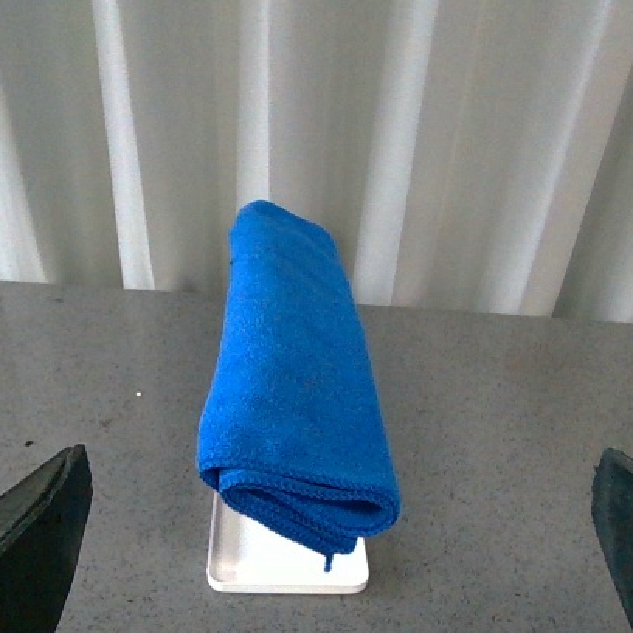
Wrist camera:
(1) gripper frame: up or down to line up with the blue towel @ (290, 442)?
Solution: down
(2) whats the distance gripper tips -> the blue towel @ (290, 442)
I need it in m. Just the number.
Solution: 0.211
